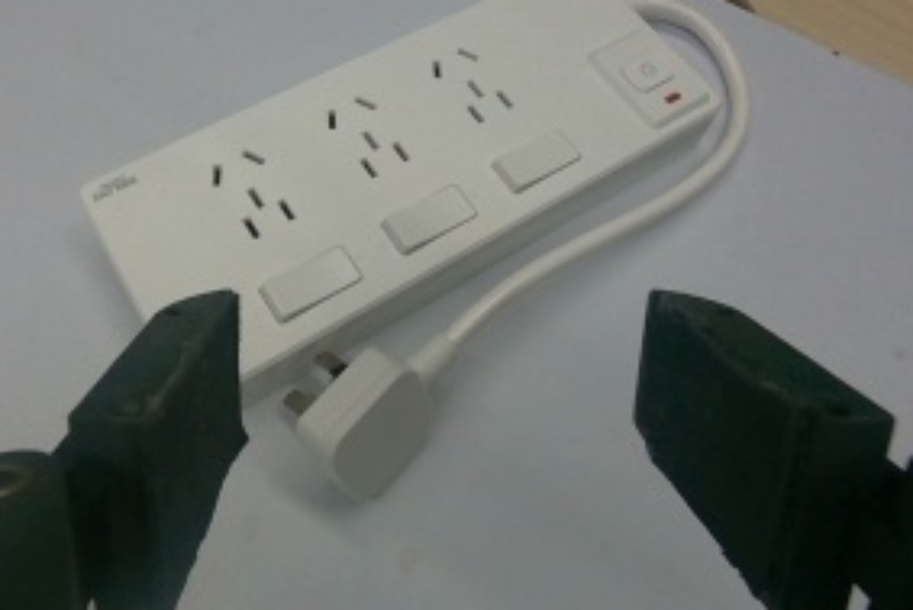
Operator: Sweeping a ruler's edge bottom-to-top across the picture, which object does it meet first, the power strip or the white plug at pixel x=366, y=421?
Robot: The white plug
Operator: Using the usual image convention with the origin at the top-left corner, which has a greater row index: the white plug or the power strip?
Robot: The white plug
